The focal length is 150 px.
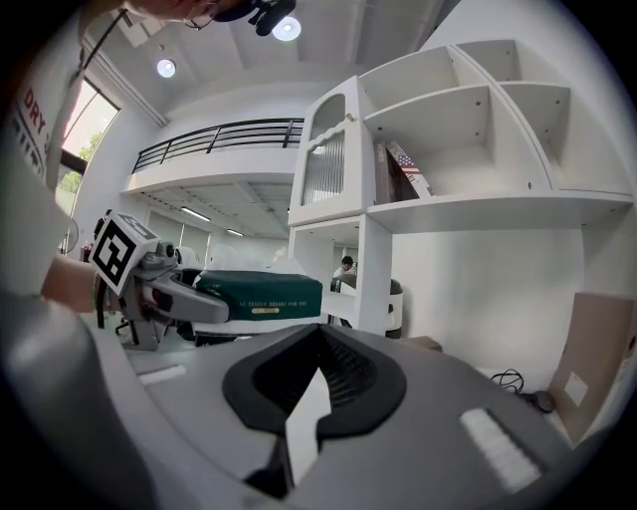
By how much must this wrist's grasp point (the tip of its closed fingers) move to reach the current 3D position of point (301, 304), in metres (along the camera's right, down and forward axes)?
(-0.017, 0.011, 0.072)

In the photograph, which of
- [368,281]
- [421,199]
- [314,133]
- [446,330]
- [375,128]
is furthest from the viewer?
[446,330]

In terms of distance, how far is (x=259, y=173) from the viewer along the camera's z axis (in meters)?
1.922

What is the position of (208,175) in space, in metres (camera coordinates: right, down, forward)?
(-1.838, -1.263, 1.982)

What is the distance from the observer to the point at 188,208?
3.317 m

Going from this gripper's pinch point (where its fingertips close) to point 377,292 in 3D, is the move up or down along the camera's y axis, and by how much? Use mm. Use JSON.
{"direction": "down", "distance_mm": 55}

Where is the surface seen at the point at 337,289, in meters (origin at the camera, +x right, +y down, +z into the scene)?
(0.159, 0.331, 1.323)

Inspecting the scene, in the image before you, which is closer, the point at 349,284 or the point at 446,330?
the point at 446,330

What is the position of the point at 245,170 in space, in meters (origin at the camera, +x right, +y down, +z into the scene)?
(-1.096, -1.196, 1.912)

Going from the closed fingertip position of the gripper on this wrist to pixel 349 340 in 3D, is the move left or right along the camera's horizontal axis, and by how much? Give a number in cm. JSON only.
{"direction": "right", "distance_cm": 2.4}

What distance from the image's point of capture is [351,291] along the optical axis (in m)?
1.119

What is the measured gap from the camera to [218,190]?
2.689 m

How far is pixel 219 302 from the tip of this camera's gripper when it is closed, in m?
0.097

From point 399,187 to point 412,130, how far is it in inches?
8.02

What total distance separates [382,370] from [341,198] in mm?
379

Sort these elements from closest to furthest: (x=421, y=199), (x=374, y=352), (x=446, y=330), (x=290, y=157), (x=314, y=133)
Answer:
1. (x=374, y=352)
2. (x=421, y=199)
3. (x=314, y=133)
4. (x=446, y=330)
5. (x=290, y=157)

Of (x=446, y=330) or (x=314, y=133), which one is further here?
(x=446, y=330)

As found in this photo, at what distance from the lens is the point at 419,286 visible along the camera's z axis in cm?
107.2

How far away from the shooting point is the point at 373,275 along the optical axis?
1.207ft

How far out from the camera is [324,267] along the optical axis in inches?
25.39

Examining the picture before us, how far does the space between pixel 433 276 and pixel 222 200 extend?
162.36 inches

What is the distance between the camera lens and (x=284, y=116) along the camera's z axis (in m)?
2.065

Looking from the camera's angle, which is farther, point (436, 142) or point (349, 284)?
point (349, 284)

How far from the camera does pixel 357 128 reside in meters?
0.365

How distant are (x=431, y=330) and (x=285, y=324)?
118.5 cm

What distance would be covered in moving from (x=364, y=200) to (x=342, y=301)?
0.988 ft

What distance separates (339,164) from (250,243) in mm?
5956
